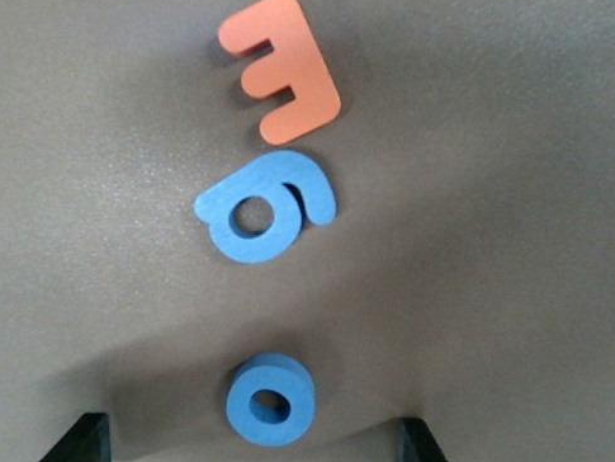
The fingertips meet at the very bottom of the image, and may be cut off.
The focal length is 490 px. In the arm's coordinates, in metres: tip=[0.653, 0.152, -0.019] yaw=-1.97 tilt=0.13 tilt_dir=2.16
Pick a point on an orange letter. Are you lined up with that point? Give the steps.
Orange letter: pixel (274, 20)
Going straight down, the gripper lands at: (254, 441)
Gap right in the picture: about 0.013 m
Gap up in the picture: about 0.124 m
Picture right, in the arm's axes = (cos(yaw), sin(yaw)) = (cos(-1.97), sin(-1.97)) = (-0.389, -0.921)
Picture up, in the arm's axes = (-sin(yaw), cos(yaw)) = (0.921, -0.389)
Move = gap right * picture right + gap up * picture up = 0.013 * (-0.389, -0.921) + 0.124 * (0.921, -0.389) = (0.109, -0.060) m
Target = tip + move = (0.653, 0.152) + (0.109, -0.060) = (0.762, 0.092) m
Length of the move = sqrt(0.109^2 + (-0.060)^2) = 0.124 m
Lined up (within 0.02 m)? 0.124 >= 0.02, so no
